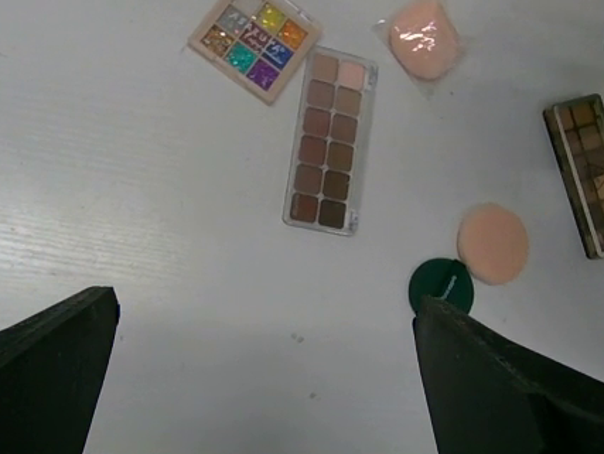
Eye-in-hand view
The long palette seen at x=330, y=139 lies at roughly 15.8 in from the camera.
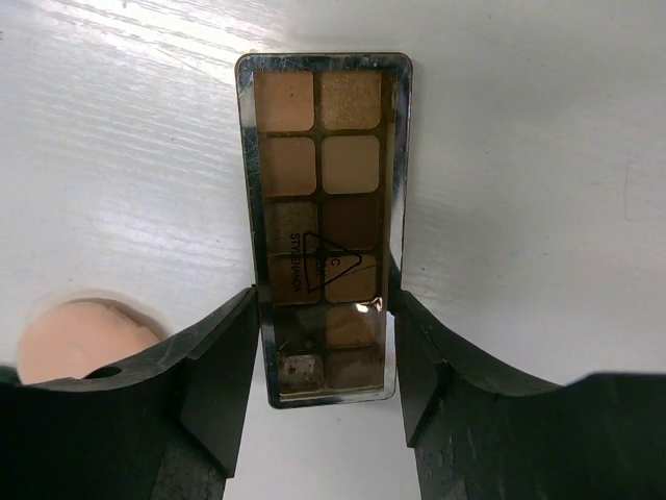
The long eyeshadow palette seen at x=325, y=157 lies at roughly 5.3 in from the camera.
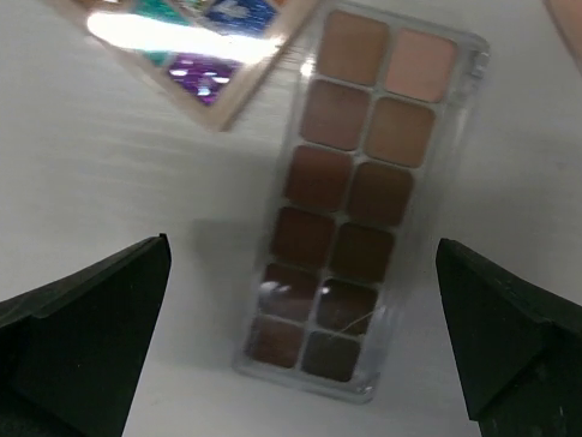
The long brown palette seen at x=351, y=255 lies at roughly 6.5 in from the camera.
